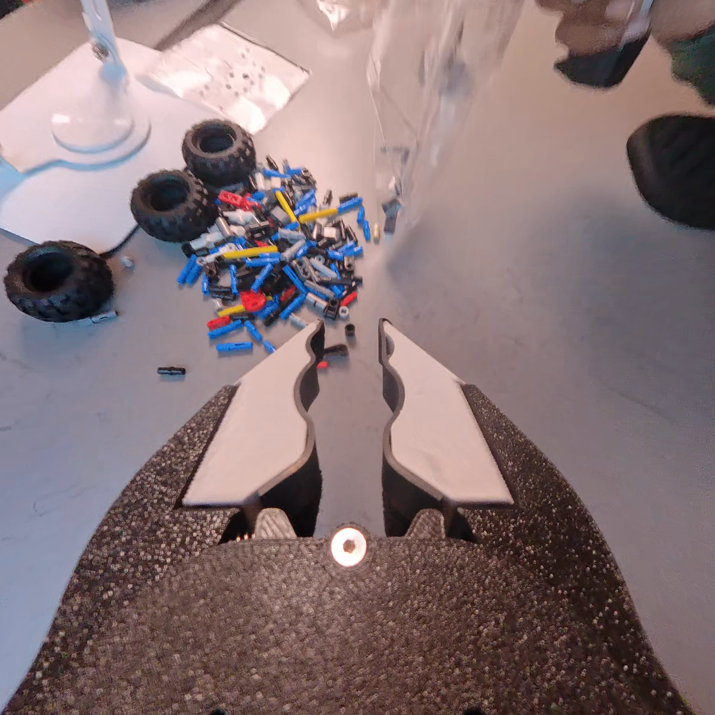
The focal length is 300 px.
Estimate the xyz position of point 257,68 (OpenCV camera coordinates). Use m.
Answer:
(-0.098, -0.284, 0.296)

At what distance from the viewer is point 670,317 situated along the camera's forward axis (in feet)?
0.77

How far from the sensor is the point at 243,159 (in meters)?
0.24

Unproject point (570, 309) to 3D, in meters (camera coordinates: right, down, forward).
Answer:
(0.166, -0.037, 0.233)

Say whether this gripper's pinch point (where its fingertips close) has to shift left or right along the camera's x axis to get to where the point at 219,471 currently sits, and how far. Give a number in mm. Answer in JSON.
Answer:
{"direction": "left", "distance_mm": 32}

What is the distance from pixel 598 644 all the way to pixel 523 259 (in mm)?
259

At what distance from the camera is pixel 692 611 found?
0.17 meters

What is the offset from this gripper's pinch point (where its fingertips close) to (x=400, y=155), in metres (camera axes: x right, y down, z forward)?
(0.024, -0.097, 0.013)

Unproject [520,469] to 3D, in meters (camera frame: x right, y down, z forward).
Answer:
(0.038, 0.026, 0.070)

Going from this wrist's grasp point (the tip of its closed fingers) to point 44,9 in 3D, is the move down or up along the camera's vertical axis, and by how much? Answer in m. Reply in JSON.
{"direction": "up", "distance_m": 0.347}

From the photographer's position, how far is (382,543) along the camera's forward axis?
53mm

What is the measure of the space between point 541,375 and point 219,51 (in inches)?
16.68

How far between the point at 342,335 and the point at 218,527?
0.547 feet

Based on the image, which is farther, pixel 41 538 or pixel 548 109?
pixel 548 109

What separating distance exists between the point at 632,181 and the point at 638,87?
0.14 meters

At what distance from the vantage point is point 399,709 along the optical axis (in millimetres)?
37

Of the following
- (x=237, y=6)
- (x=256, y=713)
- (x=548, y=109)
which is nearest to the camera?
(x=256, y=713)

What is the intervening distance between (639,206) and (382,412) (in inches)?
11.90

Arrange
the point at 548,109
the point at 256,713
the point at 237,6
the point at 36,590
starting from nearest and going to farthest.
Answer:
the point at 256,713
the point at 36,590
the point at 548,109
the point at 237,6

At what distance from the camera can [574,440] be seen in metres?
0.20

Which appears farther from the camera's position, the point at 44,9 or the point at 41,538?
the point at 44,9

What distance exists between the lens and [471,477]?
0.223 ft

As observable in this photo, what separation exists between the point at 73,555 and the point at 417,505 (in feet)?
0.69

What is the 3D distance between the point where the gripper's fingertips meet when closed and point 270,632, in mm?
123

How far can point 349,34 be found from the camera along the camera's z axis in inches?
12.96

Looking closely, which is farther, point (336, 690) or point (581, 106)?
point (581, 106)

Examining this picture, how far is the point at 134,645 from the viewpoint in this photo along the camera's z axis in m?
0.04
